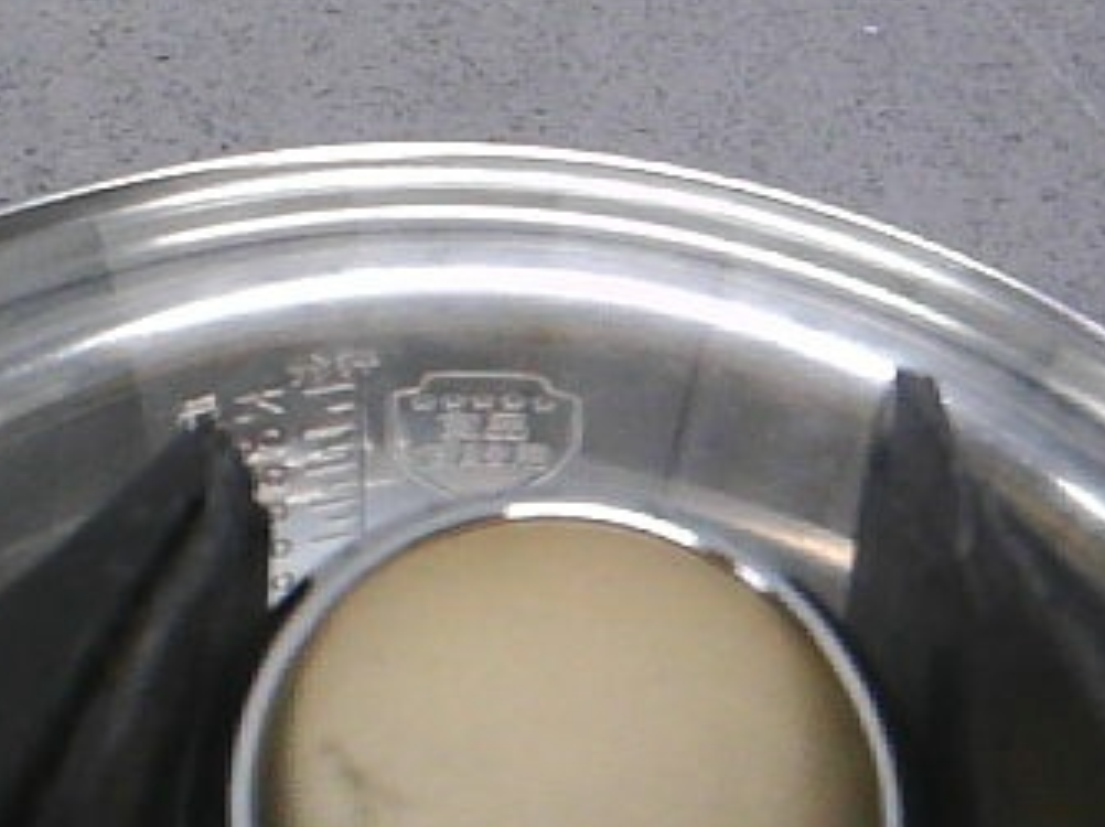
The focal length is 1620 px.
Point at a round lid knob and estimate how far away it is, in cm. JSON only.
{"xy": [577, 775], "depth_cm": 9.4}
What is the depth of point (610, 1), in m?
0.476
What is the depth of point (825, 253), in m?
0.217
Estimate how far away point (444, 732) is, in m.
0.096
